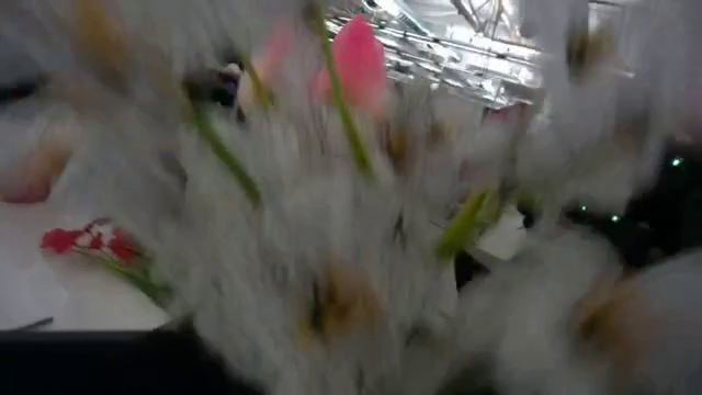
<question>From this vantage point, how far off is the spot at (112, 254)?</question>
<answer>Approximately 45.9 centimetres.</answer>
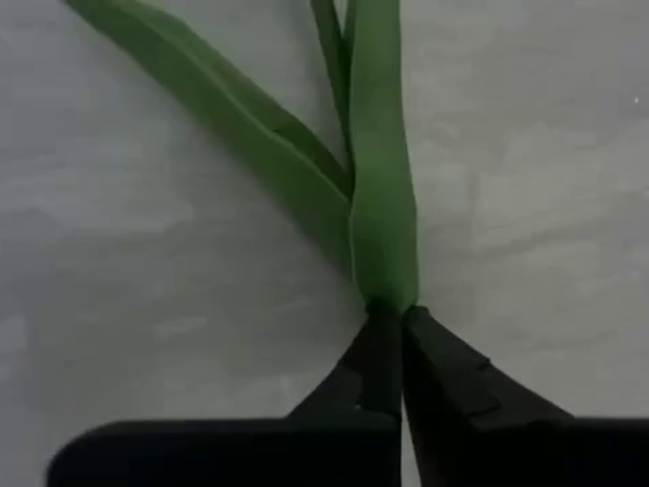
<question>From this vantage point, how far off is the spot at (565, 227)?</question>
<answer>Approximately 10.6 centimetres.</answer>
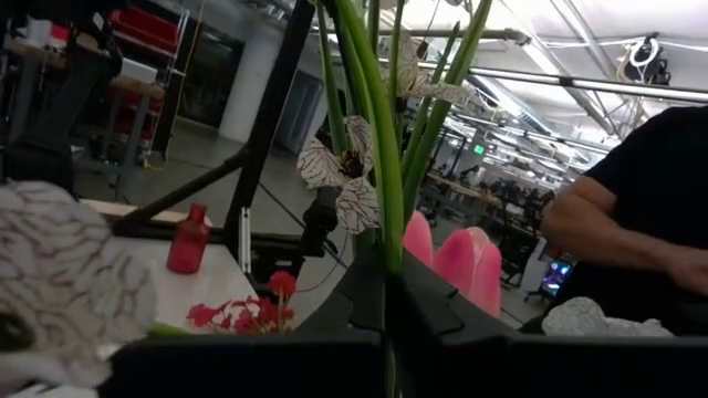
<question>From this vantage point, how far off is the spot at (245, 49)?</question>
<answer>Approximately 581.3 centimetres.</answer>
